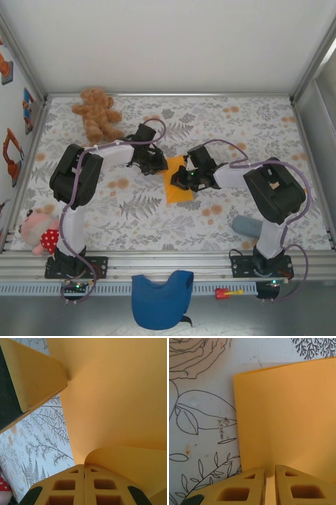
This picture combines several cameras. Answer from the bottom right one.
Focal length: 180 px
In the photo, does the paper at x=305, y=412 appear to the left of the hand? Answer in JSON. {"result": false}
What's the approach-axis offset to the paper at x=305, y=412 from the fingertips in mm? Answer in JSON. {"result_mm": 15}
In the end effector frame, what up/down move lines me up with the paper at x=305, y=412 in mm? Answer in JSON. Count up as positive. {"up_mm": 28}
